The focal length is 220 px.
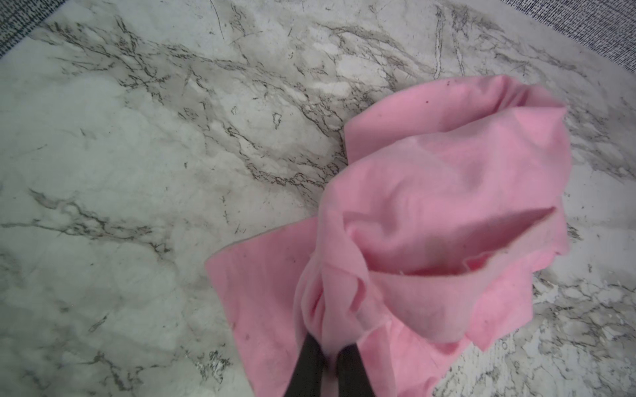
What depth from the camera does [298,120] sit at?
210mm

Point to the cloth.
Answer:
(429,212)

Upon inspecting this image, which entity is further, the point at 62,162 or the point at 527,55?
the point at 527,55

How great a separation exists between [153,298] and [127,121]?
132 millimetres

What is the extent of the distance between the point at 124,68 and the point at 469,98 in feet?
0.973

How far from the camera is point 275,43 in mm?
230

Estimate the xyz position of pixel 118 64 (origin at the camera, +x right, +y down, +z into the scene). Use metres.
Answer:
(-0.177, -0.111, 0.189)

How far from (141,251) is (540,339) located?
0.332 m

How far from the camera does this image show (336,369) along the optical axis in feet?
0.243

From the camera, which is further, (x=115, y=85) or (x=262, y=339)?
(x=115, y=85)

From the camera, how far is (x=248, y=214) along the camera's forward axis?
6.92 inches

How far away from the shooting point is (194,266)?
0.520 feet

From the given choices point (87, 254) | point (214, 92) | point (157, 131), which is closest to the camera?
point (87, 254)

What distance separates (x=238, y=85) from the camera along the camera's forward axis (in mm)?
207

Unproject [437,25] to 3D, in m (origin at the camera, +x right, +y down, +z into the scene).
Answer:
(0.146, -0.220, 0.293)

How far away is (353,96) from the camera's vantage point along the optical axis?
23.1 cm

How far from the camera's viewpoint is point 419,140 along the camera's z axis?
0.469 ft

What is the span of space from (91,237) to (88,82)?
121 mm
